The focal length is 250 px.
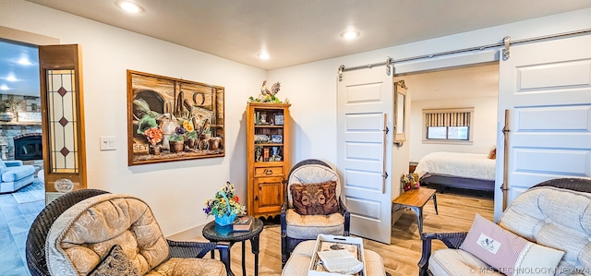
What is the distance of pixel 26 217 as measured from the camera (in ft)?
12.5

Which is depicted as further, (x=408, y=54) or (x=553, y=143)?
(x=408, y=54)

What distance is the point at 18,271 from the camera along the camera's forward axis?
7.54 ft

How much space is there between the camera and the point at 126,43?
2.50 meters

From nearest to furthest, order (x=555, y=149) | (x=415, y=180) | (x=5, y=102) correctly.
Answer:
1. (x=555, y=149)
2. (x=415, y=180)
3. (x=5, y=102)

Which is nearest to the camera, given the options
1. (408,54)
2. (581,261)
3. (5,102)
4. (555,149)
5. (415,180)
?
(581,261)

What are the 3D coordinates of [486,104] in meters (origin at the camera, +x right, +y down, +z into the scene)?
(5.39, -0.94, 6.95)

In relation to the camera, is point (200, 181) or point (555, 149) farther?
point (200, 181)

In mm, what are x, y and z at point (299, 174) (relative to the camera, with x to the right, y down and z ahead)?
(51, 446, 3047)

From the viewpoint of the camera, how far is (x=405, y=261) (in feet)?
8.60

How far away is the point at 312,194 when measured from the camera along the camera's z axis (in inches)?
110

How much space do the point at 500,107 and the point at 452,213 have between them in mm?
2556

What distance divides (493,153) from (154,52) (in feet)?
21.4

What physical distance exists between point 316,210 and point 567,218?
6.29ft

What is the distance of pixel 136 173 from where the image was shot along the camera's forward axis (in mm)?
2611

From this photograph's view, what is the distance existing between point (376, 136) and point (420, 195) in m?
1.30

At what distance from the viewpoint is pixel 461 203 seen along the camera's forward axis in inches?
187

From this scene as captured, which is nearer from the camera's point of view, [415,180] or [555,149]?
[555,149]

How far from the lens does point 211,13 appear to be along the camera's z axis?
2105mm

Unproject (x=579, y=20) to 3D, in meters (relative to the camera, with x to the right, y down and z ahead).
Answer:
(2.33, -0.96, 2.02)

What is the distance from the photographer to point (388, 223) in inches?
118

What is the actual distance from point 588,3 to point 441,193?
441 centimetres

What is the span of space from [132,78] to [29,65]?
2448mm
